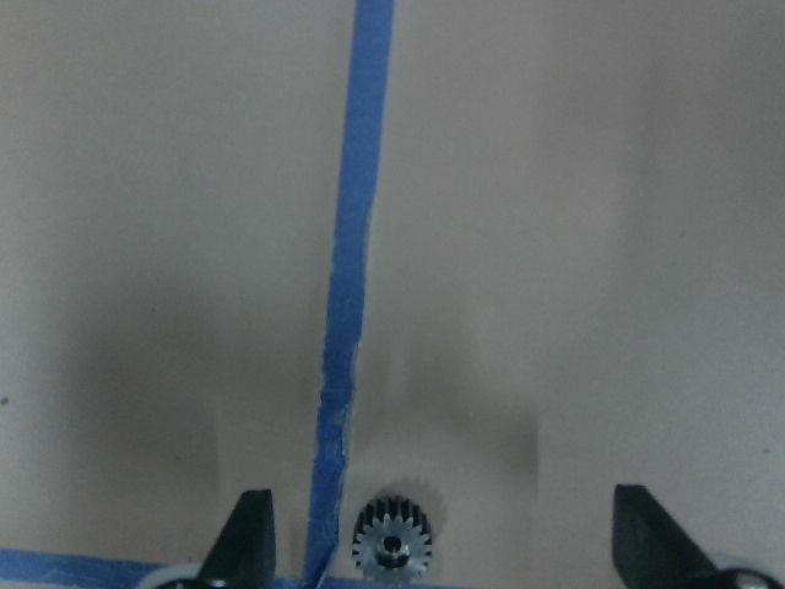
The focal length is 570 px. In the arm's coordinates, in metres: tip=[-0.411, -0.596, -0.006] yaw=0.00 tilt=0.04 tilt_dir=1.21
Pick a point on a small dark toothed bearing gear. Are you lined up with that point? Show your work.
Small dark toothed bearing gear: at (394, 540)
Going straight down, the gripper lands at: (439, 496)
Gap right in the picture: about -0.013 m
Gap up in the picture: about -0.010 m
Picture right, in the arm's axes = (cos(yaw), sin(yaw)) = (cos(0.00), sin(0.00)) = (1.000, 0.000)
Picture up, in the arm's axes = (-sin(yaw), cos(yaw)) = (0.000, 1.000)
Move = gap right * picture right + gap up * picture up = -0.013 * (1.000, 0.000) + (-0.010) * (0.000, 1.000) = (-0.013, -0.010) m
Goal = tip + move = (-0.411, -0.596) + (-0.013, -0.010) = (-0.424, -0.606) m
Distance to move = sqrt((-0.013)^2 + (-0.010)^2) = 0.016 m
Lined up (within 0.02 m)? 0.016 < 0.02, so yes
